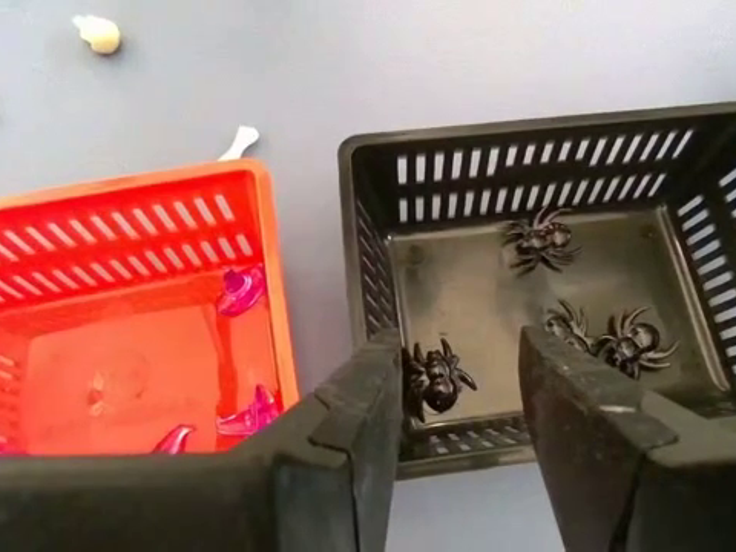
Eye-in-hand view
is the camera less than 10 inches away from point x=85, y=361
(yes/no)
yes
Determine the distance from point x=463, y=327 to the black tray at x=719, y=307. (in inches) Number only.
4.0
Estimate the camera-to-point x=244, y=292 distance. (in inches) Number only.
8.2
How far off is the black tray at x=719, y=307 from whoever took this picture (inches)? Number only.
7.3
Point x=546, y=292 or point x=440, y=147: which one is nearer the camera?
point x=440, y=147
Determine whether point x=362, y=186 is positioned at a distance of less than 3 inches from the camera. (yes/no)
no
